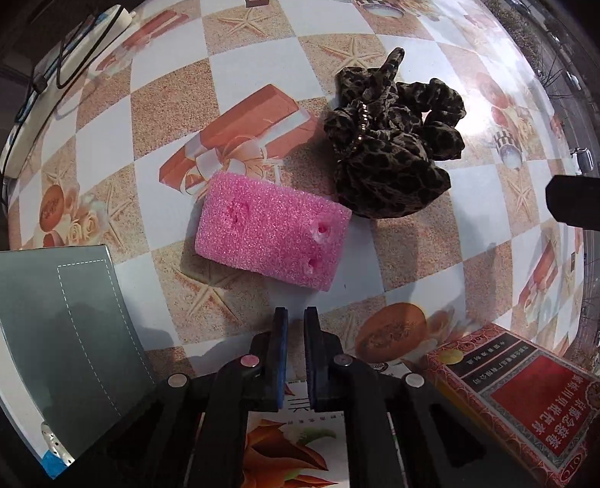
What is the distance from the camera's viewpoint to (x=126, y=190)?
0.116 meters

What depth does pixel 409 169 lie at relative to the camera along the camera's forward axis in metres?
0.092

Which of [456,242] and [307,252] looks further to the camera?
[456,242]

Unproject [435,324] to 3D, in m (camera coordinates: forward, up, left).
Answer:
(0.130, -0.052, -0.090)

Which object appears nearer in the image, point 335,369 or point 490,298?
point 335,369

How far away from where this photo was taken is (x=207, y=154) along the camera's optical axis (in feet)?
0.386

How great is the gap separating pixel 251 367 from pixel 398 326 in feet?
0.316

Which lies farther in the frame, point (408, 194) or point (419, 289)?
point (419, 289)

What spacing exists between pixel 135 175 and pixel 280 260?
0.106 meters

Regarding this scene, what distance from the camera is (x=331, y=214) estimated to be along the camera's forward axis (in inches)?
4.14

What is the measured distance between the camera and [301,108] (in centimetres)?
11.9

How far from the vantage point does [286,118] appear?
119mm

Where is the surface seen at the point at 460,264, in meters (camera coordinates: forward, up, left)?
(0.129, -0.012, -0.106)

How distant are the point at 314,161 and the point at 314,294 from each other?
0.072 m

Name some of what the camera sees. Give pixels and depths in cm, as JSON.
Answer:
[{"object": "leopard scrunchie", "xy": [392, 147], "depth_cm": 9.3}, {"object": "tablecloth", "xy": [415, 258], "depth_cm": 12.6}]

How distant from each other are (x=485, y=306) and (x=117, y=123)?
29.9 centimetres

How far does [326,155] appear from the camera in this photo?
12.1 cm

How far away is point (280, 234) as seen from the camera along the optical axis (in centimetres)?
10.5
